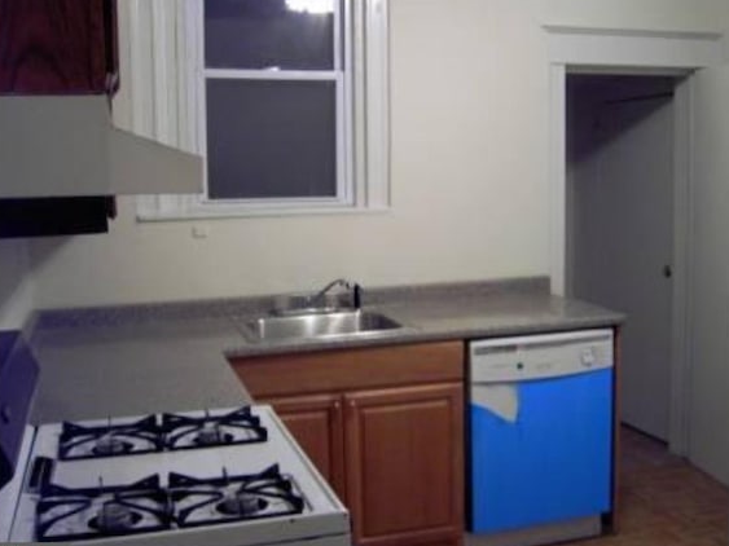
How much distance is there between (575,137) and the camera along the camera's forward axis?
16.9ft

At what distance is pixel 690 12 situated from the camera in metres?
4.06

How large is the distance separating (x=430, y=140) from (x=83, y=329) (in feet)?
5.28

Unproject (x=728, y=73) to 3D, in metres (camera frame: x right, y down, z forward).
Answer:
(1.64, -0.90, 3.89)

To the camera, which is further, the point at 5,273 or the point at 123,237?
the point at 123,237

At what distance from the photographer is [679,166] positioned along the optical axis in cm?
423

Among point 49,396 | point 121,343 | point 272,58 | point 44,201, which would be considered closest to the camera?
point 44,201

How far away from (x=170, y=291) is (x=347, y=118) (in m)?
1.04

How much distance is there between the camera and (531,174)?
3898 millimetres

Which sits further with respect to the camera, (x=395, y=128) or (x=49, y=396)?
(x=395, y=128)

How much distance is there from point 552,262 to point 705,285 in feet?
2.54

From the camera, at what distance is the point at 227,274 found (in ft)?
11.6

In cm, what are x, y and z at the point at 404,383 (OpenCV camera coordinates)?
(14, 40, 315)

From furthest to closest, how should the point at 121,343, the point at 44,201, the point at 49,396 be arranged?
the point at 121,343 > the point at 49,396 > the point at 44,201

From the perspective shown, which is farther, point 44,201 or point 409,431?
point 409,431

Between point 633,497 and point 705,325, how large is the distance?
2.94 ft

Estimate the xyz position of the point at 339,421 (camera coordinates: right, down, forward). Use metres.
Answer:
(-0.09, 0.52, 3.07)

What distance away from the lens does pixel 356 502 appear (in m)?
3.13

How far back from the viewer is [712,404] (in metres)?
4.07

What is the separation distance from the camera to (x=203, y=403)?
7.24 feet

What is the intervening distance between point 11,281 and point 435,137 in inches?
73.0

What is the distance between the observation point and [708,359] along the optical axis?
4092 millimetres

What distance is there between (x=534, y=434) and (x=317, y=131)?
60.9 inches
